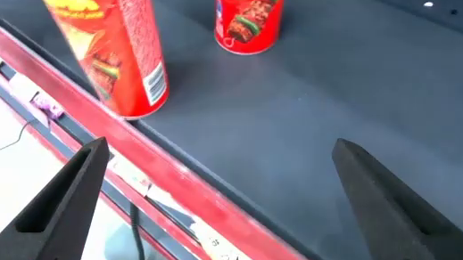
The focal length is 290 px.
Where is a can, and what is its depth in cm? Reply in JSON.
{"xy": [107, 27], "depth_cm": 17.7}
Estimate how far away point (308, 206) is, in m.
0.217
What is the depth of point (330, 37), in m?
0.302
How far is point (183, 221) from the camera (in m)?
0.640
